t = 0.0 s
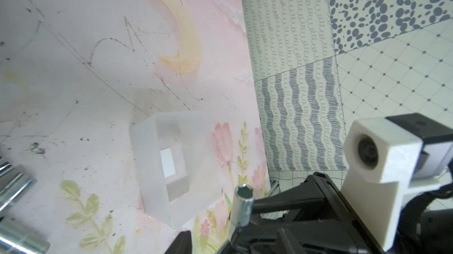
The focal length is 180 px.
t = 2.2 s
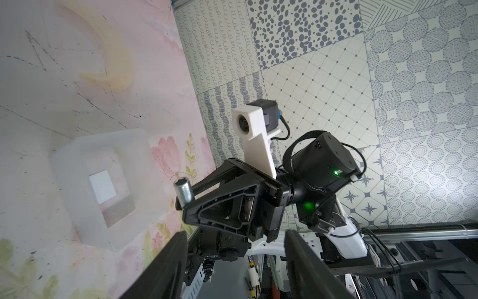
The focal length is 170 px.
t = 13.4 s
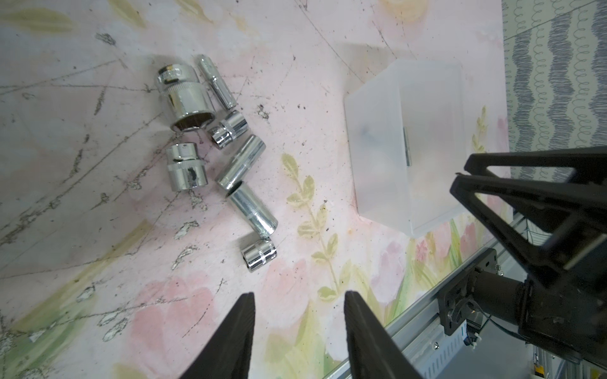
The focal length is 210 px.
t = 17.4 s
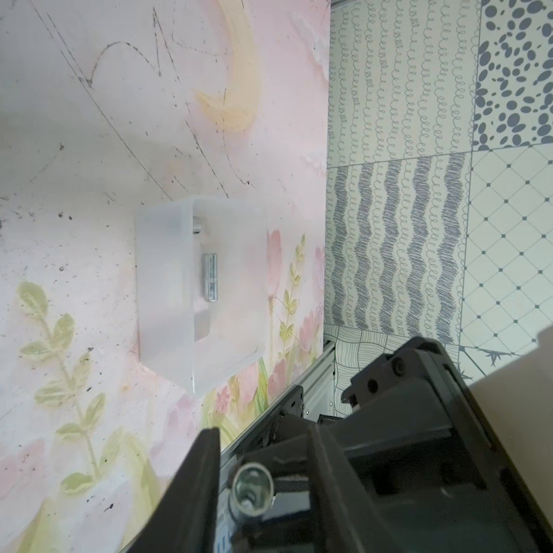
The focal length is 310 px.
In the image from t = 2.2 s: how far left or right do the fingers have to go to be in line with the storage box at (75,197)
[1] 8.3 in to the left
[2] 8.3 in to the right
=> 1
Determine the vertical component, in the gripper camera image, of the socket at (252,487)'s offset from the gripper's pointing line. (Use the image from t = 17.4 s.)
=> 0.3 in down
